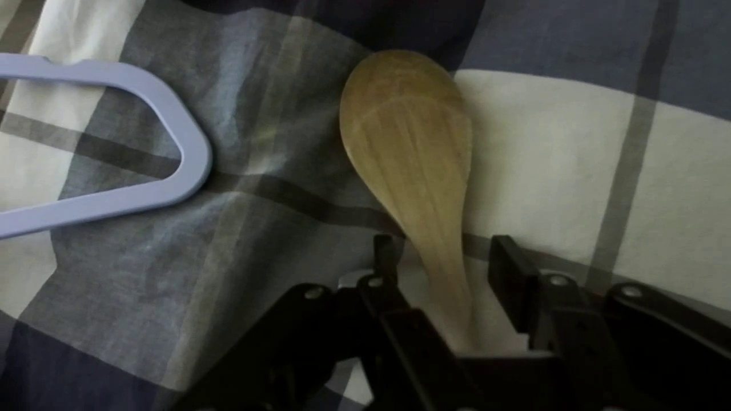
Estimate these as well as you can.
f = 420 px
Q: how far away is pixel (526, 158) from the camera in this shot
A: I'd say 17.5 cm.
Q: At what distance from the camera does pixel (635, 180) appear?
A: 16.9 cm, roughly.
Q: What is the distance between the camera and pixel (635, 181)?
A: About 16.8 cm.
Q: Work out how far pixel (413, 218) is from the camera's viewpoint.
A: It's 16.7 cm away.
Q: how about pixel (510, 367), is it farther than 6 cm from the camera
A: yes
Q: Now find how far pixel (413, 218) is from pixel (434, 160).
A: Looks like 2.6 cm.
